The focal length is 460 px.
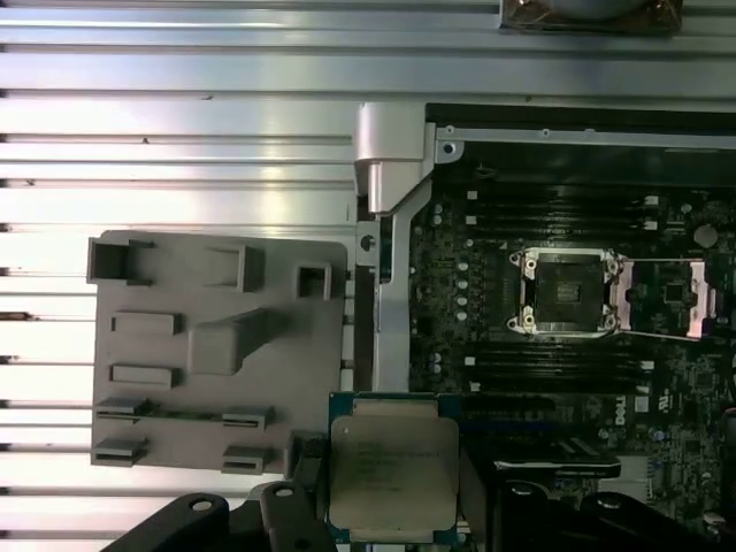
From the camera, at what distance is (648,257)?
38.7cm

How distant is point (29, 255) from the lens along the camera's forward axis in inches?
16.02

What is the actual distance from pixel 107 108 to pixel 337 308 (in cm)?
27.3

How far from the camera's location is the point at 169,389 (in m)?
0.401

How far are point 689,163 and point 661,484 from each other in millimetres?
277

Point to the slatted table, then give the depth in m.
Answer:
[174, 116], 0.404 m

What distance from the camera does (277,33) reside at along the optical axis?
40.2 cm

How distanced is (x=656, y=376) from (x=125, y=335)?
1.515 ft

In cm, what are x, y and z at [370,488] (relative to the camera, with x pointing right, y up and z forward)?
(0.2, -6.9, 15.1)

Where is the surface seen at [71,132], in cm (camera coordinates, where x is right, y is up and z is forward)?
(-26.4, 13.5, 40.5)

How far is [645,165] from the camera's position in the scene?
0.292 metres

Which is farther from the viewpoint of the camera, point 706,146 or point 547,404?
point 547,404

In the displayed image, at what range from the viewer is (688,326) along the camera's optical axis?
338mm

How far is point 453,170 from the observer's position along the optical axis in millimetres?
358

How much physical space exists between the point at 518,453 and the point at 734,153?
0.778 ft

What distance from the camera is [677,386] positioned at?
0.389 m

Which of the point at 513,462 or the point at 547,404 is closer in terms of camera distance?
the point at 513,462
